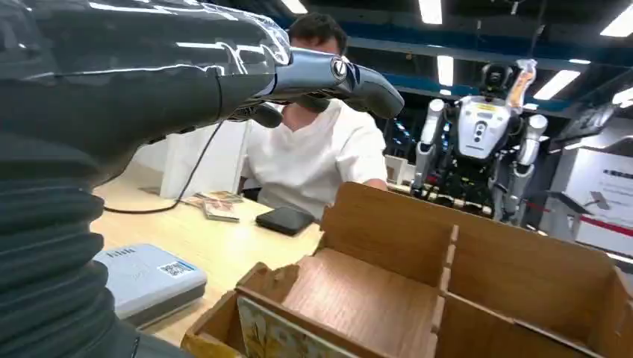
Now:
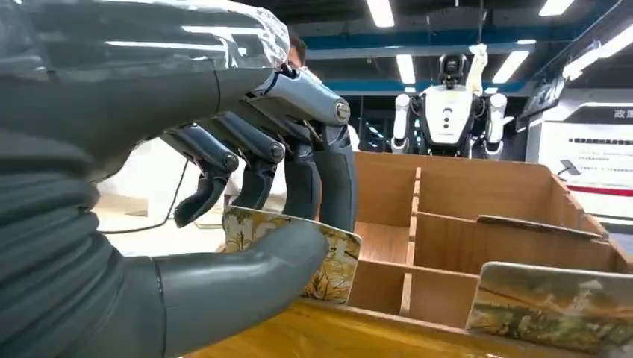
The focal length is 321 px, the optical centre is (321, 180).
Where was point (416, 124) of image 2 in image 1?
[446, 128]
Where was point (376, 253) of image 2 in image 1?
[391, 315]
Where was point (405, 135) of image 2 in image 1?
[433, 141]
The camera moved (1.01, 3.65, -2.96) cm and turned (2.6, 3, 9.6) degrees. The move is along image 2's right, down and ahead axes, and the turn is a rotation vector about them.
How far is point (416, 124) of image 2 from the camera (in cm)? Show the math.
Match in image 1: (446, 128)
Lens distortion: small
Without the rotation = (446, 128) rotated by (-2.6, -3, -9.6) degrees = (417, 125)
Parallax in x = 417 - 416 = 1 px, too small to triangulate
Depth by eye ≈ 221.9 cm
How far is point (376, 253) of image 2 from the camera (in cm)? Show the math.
Match in image 1: (391, 315)
Lens distortion: small
Without the rotation = (391, 315) rotated by (-2.6, -3, -9.6) degrees = (398, 318)
Parallax in y = 318 - 253 = 65 px
Pixels from centre = 318 - 180 = 138 px
Depth = (focal length × move down - pixels from centre × move ahead) / parallax = (321 × 3.65 - 138 × (-2.96)) / 65 = (1171.65 - (-408.48)) / 65 = 1580.13 / 65 = 24.3 cm
